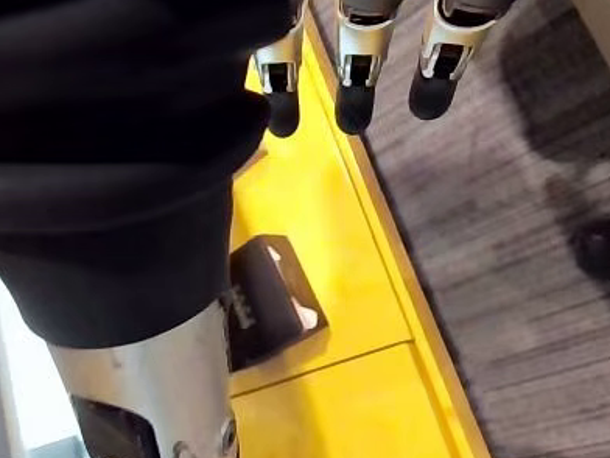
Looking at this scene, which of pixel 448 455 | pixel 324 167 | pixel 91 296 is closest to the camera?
pixel 91 296

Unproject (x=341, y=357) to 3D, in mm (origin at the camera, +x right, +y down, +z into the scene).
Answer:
(35, 125, 459)

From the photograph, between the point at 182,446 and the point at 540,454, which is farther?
the point at 540,454

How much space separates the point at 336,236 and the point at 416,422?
0.605ft

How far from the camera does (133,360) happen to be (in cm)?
6.2

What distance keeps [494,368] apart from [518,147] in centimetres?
27.7

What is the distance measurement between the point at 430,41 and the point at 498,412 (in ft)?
1.819

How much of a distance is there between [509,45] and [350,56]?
0.538 m

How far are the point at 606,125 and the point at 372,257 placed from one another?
335mm

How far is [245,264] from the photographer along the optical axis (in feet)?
1.561

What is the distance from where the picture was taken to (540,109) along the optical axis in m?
0.596

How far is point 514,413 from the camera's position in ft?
1.907

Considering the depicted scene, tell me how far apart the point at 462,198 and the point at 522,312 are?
0.159 metres

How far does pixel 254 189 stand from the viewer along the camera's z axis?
20.38 inches

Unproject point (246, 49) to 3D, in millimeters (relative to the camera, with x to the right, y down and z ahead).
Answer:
(-6, -20, 52)

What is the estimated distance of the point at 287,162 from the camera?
50.2cm

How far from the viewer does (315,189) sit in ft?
1.591

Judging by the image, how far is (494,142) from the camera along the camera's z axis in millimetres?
618

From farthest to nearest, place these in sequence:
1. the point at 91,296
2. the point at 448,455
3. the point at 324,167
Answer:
the point at 324,167
the point at 448,455
the point at 91,296

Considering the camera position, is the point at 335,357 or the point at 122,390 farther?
the point at 335,357

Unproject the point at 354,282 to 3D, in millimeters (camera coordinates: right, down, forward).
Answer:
(47, 52, 460)

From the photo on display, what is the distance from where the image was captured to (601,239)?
555 millimetres

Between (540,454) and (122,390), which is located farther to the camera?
(540,454)
